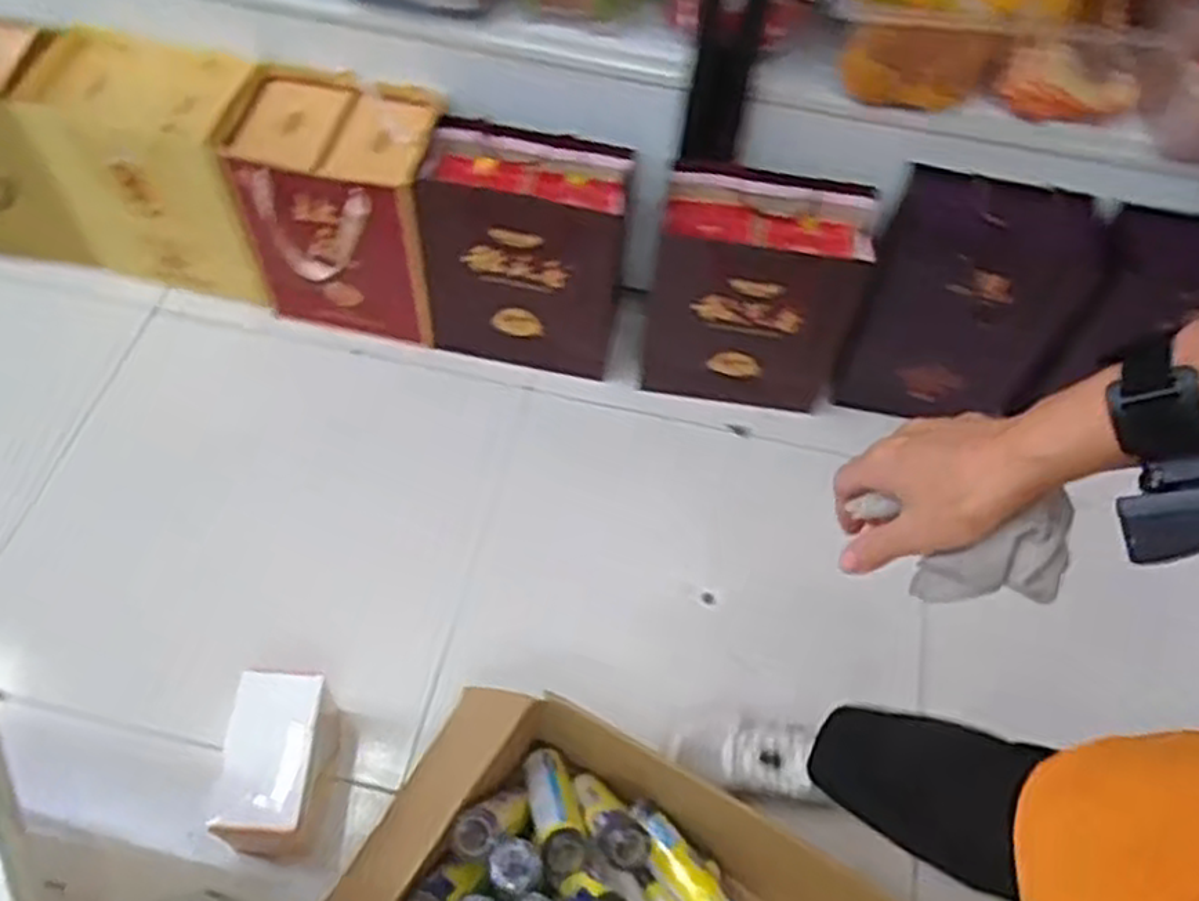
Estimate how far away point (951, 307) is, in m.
1.24
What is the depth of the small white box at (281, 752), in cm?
105.2
